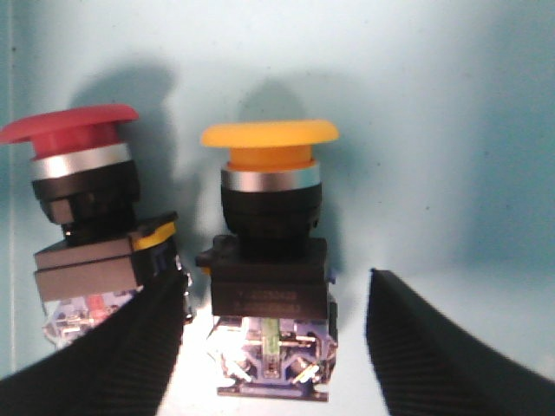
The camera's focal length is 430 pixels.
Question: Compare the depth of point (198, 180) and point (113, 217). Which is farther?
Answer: point (198, 180)

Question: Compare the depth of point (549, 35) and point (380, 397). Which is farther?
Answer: point (380, 397)

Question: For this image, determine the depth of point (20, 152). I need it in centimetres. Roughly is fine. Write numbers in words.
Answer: sixteen centimetres

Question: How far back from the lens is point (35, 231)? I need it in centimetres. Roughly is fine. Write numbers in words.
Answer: sixteen centimetres

